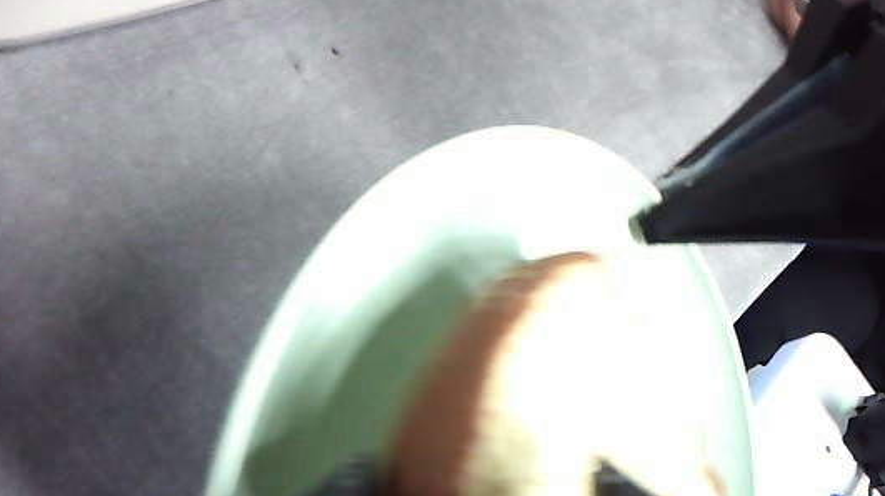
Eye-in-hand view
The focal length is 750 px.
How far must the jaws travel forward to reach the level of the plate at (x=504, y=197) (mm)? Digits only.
62
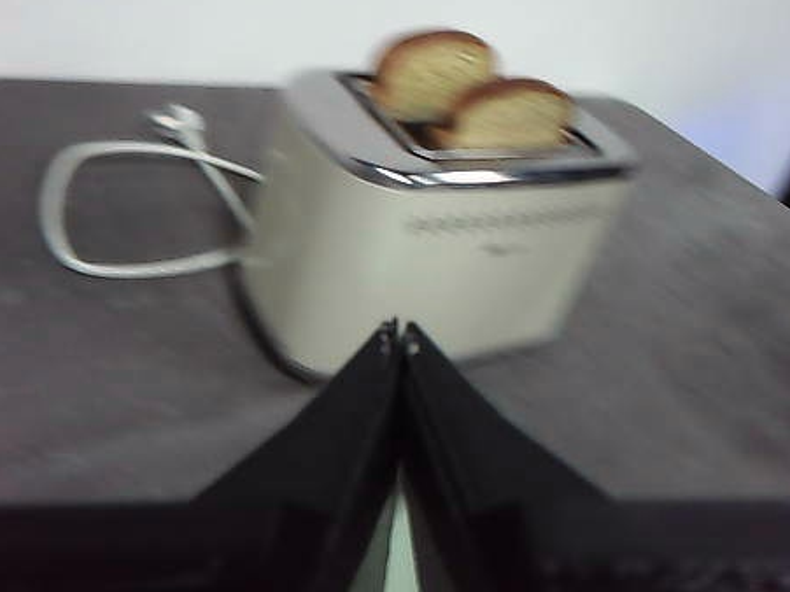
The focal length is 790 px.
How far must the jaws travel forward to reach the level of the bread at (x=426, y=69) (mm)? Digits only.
425
